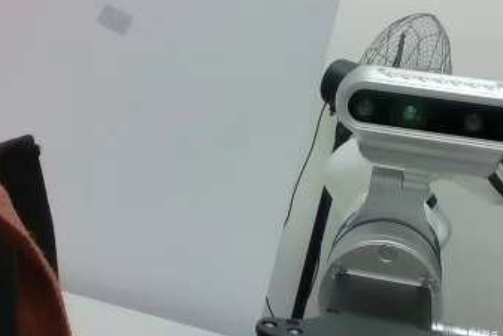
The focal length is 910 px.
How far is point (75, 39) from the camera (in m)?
0.850
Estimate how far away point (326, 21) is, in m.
0.829
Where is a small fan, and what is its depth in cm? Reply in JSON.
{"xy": [414, 42], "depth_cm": 212.3}
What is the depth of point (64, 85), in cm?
85.8
